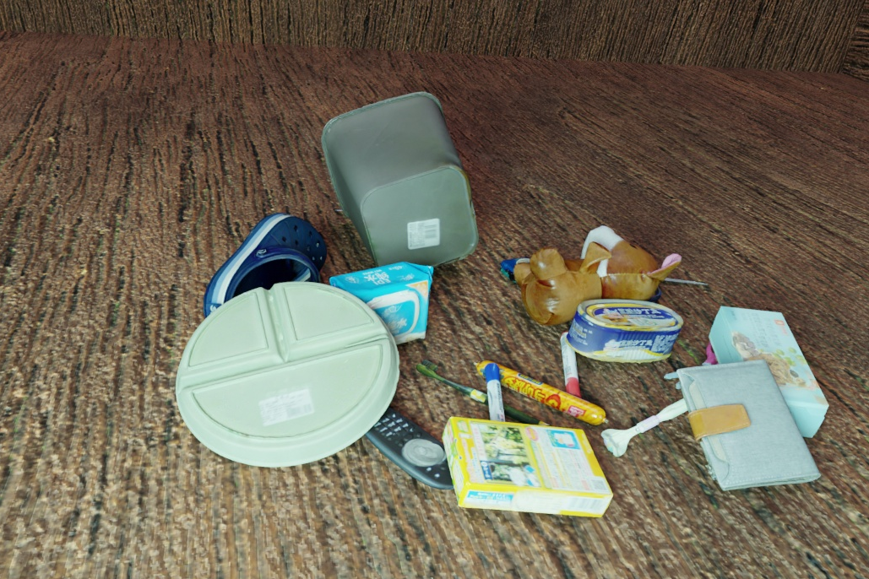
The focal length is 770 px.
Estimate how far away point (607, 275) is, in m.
0.946
